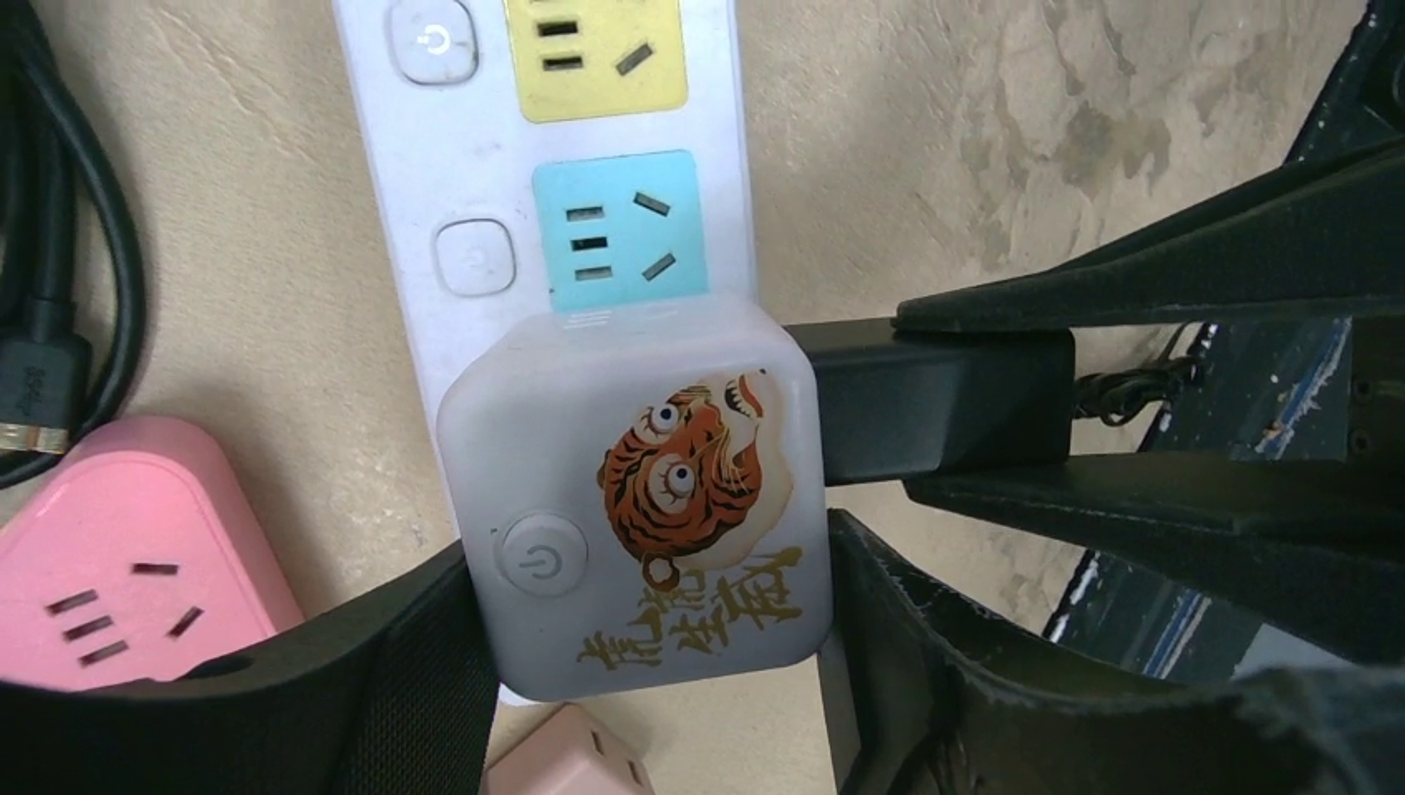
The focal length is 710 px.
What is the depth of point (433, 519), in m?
0.192
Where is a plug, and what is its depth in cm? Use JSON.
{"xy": [45, 356], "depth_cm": 14.6}
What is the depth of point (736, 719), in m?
0.244
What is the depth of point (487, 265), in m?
0.148
